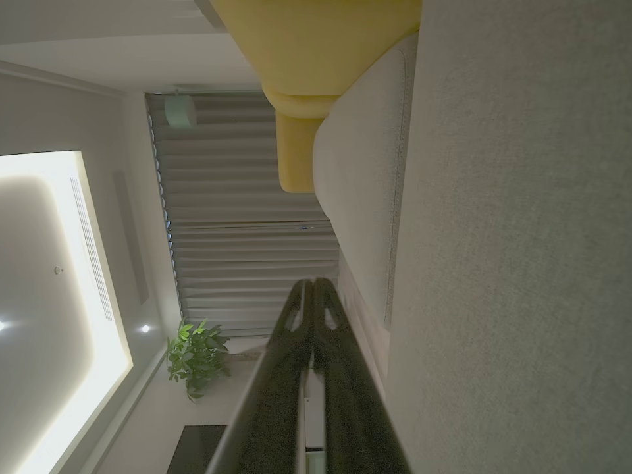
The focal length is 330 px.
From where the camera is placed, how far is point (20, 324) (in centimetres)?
224.8

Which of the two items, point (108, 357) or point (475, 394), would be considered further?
point (108, 357)

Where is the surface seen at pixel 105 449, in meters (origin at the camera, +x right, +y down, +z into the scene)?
(-1.802, 1.819, 2.545)

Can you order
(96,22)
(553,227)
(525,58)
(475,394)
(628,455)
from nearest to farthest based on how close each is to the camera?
(628,455) < (553,227) < (525,58) < (475,394) < (96,22)

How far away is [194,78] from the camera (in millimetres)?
2762

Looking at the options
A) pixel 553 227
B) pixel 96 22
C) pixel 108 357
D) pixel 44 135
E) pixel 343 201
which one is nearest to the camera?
pixel 553 227

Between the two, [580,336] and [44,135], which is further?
[44,135]

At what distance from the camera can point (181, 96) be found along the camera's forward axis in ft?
9.705

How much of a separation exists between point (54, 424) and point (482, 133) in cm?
361.9

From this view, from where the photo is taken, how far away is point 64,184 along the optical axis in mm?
2718

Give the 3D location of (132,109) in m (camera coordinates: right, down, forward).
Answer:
(-1.887, -1.310, 3.379)

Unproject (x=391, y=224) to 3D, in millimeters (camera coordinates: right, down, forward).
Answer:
(135, -21, 587)

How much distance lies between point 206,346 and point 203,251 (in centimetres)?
114.2

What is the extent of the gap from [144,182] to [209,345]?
191.5cm

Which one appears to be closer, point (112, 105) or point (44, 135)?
point (44, 135)

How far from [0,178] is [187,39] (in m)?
1.712

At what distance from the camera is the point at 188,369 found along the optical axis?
10.577 feet

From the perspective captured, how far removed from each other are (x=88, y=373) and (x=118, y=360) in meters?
0.320

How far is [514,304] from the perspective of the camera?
0.177 m

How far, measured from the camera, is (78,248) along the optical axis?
9.493 feet

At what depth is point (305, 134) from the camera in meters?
2.747

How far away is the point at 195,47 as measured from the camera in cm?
183.4

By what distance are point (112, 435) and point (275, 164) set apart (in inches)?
120.92
